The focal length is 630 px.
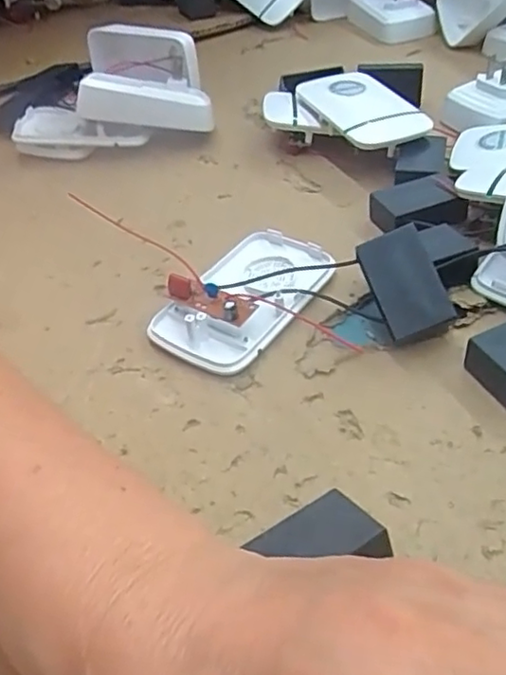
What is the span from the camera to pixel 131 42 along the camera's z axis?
1.633ft

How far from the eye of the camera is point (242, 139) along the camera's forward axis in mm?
466

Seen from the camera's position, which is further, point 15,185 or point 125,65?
point 125,65

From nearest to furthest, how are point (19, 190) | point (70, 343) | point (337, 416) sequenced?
point (337, 416), point (70, 343), point (19, 190)

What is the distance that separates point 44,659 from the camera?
14.8cm

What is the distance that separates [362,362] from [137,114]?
269mm

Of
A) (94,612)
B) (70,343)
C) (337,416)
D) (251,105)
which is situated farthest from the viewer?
(251,105)

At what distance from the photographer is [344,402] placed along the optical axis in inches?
10.53

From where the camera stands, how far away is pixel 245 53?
60.1cm

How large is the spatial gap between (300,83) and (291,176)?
0.074 m

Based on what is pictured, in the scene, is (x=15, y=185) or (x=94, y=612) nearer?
(x=94, y=612)

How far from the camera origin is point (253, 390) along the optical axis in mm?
279

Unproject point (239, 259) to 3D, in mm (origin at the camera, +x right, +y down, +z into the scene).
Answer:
(-7, -43, 346)

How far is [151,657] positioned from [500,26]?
1.724ft

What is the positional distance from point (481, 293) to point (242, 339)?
11.6cm

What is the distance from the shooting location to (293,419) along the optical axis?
0.873 ft

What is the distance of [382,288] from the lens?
0.912ft

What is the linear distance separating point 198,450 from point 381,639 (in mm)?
155

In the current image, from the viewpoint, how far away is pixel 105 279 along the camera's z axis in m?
0.355

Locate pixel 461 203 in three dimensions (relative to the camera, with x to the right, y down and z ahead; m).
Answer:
(0.115, -0.074, 0.338)

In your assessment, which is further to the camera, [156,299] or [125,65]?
[125,65]

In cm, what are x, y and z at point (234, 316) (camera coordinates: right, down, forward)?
(-0.8, -1.0, 28.8)

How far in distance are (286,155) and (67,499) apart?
318 millimetres
